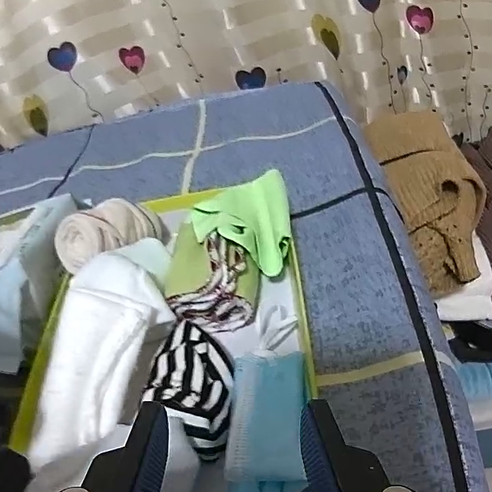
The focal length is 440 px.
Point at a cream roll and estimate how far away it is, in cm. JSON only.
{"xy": [103, 235], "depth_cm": 28.2}
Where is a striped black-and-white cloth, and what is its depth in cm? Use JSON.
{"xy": [193, 372], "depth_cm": 22.3}
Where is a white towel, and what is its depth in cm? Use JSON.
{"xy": [96, 357], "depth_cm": 21.5}
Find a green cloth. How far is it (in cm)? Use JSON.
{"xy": [251, 224], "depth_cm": 27.9}
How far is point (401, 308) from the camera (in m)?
0.243
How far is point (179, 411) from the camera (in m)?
0.208
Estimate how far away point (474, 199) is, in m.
0.468
